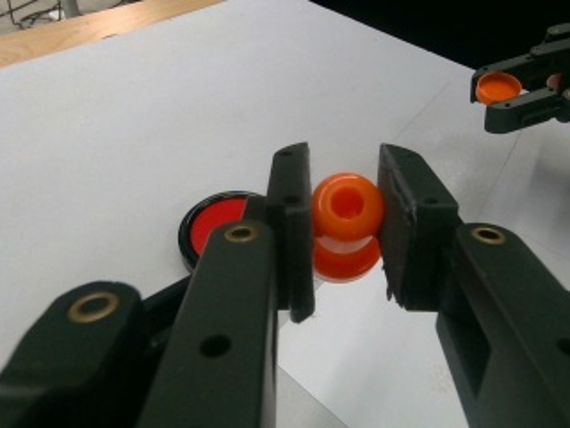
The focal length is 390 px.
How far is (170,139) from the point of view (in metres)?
0.30

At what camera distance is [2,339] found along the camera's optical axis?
0.19m

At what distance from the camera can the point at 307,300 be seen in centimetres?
8.2

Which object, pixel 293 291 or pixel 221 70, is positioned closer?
pixel 293 291

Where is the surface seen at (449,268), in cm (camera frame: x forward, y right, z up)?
(7.3, 3.2, -1.1)

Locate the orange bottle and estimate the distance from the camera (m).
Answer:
(346, 225), 0.096 m

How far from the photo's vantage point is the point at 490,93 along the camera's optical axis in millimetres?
241

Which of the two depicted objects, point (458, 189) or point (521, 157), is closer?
point (458, 189)

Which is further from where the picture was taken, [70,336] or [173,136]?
[173,136]

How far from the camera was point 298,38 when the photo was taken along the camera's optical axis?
0.45m

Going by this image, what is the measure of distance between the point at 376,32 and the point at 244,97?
9.73 inches

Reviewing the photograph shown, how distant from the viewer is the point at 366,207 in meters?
0.10

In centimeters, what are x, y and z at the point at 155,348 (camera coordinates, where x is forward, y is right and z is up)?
(6.4, -2.0, -2.2)

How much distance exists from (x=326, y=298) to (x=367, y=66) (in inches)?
11.85

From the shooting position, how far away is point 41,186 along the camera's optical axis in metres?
0.26

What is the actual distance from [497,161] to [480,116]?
0.07 metres

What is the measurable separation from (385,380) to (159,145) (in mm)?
223

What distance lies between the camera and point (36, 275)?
21.4cm

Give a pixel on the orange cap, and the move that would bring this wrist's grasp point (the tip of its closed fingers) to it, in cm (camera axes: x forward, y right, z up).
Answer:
(499,86), offset (13.5, 12.7, 7.9)
